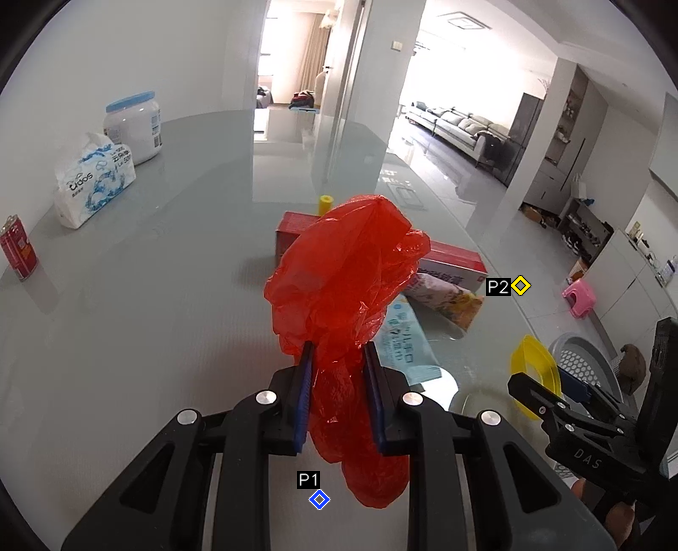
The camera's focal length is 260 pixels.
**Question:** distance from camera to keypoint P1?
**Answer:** 12.5 centimetres

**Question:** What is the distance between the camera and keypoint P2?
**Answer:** 160.2 centimetres

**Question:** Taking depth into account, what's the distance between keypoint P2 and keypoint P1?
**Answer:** 201.2 centimetres

